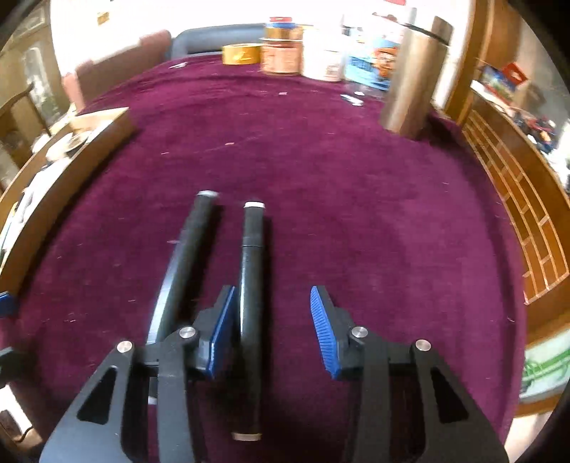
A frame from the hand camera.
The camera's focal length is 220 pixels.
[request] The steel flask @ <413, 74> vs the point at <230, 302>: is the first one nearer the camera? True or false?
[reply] false
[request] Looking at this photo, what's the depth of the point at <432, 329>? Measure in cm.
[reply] about 11.8 centimeters
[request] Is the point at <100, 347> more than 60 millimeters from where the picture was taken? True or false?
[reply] true
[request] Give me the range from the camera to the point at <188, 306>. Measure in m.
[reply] about 0.128 meters
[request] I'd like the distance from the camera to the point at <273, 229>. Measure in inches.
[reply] about 6.4 inches
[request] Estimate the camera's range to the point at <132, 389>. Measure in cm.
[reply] about 4.7 centimeters
